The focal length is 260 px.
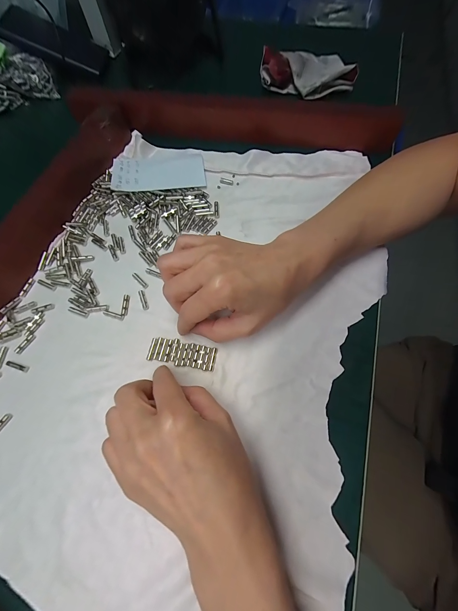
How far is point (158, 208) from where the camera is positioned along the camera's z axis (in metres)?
0.288

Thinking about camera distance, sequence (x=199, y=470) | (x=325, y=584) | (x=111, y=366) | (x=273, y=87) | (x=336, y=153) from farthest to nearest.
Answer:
(x=273, y=87) > (x=336, y=153) > (x=111, y=366) > (x=325, y=584) > (x=199, y=470)

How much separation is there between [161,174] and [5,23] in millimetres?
342

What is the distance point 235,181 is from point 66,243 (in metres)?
0.200

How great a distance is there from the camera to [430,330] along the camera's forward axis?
1.857 ft

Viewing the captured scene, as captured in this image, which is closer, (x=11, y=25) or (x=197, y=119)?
(x=197, y=119)

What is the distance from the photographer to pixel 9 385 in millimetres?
226

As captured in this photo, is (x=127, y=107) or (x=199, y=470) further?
(x=127, y=107)

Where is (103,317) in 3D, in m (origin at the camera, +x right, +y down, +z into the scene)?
(-0.120, 0.011, 0.245)

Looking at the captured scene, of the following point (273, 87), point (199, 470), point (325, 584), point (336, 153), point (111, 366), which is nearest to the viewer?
point (199, 470)

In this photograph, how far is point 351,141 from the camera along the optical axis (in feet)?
0.982

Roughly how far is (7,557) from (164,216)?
30.4 cm

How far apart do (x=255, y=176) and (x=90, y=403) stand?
0.289 m

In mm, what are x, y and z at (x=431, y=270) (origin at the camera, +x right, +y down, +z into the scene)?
(415, -71, 526)

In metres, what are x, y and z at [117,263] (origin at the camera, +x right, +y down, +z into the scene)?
(-0.117, -0.044, 0.268)

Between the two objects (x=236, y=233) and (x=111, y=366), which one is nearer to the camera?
(x=111, y=366)

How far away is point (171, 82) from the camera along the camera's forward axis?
423 mm

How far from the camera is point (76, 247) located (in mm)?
275

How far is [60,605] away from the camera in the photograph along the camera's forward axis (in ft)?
0.558

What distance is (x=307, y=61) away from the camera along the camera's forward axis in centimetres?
35.9

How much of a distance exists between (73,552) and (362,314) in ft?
0.945

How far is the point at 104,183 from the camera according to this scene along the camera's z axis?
0.298 metres

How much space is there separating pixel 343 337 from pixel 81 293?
0.251 m
